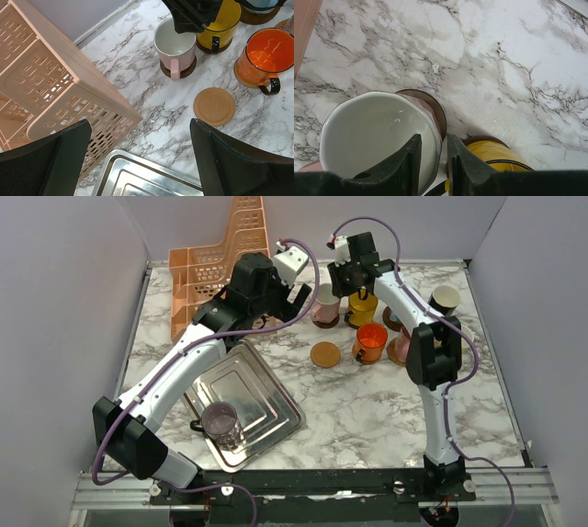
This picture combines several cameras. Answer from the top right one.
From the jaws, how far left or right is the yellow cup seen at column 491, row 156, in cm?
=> 4.7 cm to the right
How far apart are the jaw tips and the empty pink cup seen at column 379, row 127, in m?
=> 0.066 m
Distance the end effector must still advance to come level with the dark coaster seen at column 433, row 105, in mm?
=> 79 mm
